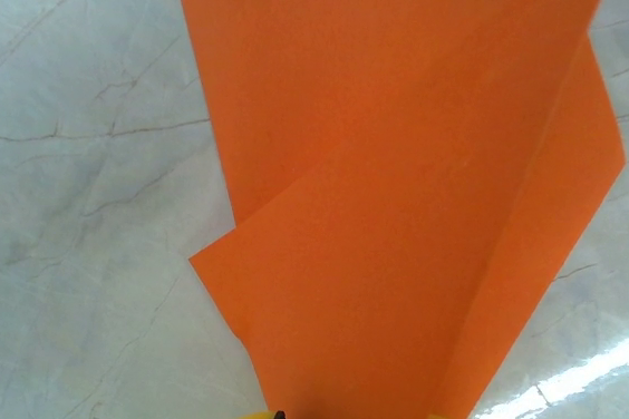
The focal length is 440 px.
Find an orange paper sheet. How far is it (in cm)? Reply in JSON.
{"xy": [365, 114], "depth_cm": 10.6}
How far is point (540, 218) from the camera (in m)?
0.10
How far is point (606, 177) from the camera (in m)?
0.10
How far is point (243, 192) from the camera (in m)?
0.11
